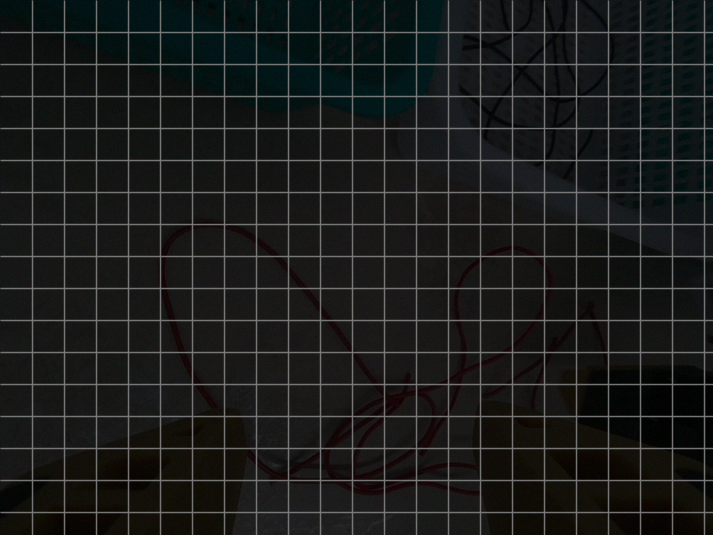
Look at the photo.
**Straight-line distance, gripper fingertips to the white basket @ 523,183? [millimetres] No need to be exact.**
165

